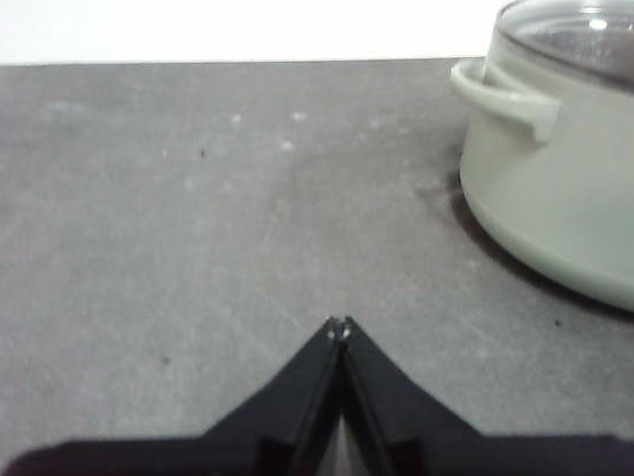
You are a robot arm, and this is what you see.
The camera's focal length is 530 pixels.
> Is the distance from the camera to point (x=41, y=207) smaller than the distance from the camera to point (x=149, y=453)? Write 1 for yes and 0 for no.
0
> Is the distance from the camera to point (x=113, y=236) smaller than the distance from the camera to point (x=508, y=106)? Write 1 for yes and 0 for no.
0
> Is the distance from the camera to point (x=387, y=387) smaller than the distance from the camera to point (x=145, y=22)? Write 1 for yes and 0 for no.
1
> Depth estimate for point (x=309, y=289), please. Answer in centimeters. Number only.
33
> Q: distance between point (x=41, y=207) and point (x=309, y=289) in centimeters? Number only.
22
